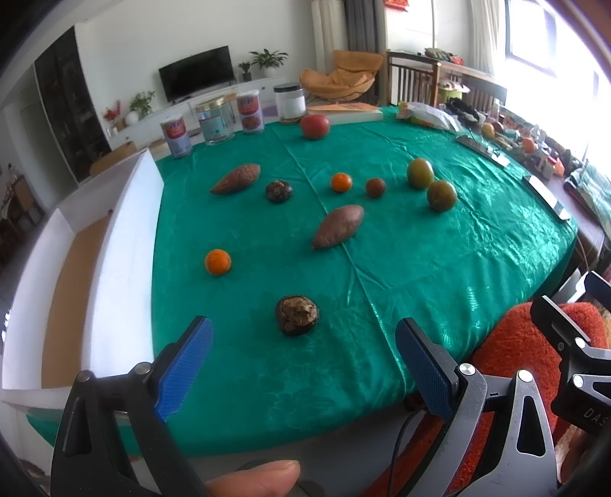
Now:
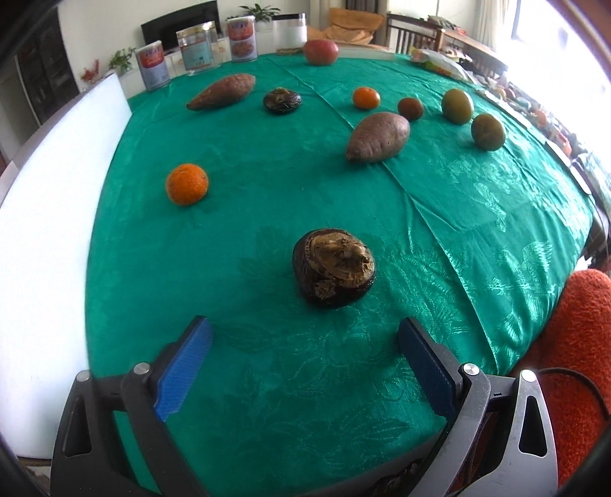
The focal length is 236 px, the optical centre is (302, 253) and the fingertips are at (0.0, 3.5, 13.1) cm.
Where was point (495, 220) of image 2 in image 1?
[425, 276]
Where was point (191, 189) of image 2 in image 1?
[221, 267]
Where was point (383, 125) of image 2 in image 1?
[338, 221]
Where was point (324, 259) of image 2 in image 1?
[288, 311]
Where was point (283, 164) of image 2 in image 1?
[277, 249]
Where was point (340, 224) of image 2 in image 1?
[306, 290]
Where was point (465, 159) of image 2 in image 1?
[414, 226]
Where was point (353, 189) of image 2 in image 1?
[318, 265]
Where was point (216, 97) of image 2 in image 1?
[232, 185]
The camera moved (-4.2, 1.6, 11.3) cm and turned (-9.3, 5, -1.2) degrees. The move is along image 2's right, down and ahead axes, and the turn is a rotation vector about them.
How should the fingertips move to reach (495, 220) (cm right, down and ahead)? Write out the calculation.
In image 1: (425, 276)
Lens distortion: too large to triangulate
Depth by eye ≈ 14.9 cm
Right of the camera ≈ 16.3 cm
Down from the camera ≈ -2.7 cm
From the fingertips = (right, down, depth) - fingertips = (16.3, -2.7, 14.9) - (0.0, 3.5, 13.1) = (16.3, -6.2, 1.8) cm
Would closing now pinch that exact spot? no
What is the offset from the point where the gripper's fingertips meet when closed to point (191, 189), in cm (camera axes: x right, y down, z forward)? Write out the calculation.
In image 1: (221, 267)
Lens distortion: too large to triangulate
Depth by eye ≈ 14.7 cm
Right of the camera ≈ -7.7 cm
Down from the camera ≈ -4.5 cm
From the fingertips = (right, down, depth) - fingertips = (-7.7, -4.5, 14.7) - (0.0, 3.5, 13.1) = (-7.7, -8.0, 1.6) cm
Would closing now pinch that exact spot? no
